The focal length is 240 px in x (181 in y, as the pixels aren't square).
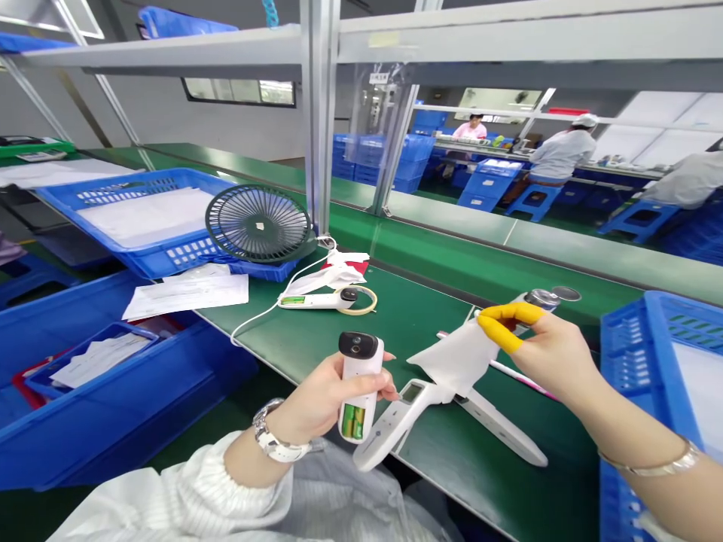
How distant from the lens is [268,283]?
483mm

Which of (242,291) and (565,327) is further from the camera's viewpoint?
(242,291)

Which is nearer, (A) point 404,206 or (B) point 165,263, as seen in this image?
(B) point 165,263

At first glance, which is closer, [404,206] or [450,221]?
[450,221]

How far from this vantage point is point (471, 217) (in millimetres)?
985

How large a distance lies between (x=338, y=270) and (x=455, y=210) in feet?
2.589

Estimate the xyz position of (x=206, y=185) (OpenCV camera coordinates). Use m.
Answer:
(-0.564, -0.413, 0.820)

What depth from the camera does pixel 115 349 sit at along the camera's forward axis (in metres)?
0.699

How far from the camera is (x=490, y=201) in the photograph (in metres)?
2.834

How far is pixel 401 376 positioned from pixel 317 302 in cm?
20.6

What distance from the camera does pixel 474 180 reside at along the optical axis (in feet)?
9.018

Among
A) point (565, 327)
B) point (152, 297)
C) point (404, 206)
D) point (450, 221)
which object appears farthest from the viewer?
point (404, 206)

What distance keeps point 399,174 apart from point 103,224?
2.630 metres

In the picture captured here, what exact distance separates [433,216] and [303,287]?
69.9cm

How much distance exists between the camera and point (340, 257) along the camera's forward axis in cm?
57.4

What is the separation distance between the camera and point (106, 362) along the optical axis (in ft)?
2.156

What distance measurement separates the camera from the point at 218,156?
333.3 cm

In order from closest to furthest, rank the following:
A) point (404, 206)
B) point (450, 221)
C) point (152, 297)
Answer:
point (152, 297)
point (450, 221)
point (404, 206)

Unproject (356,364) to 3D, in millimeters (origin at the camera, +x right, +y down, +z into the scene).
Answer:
(-5, 118, 223)

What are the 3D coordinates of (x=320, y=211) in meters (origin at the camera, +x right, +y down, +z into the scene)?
(-0.101, -0.191, 0.572)

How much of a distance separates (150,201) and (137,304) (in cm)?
56.9

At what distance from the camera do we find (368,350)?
0.658ft

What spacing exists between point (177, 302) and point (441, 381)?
486 mm
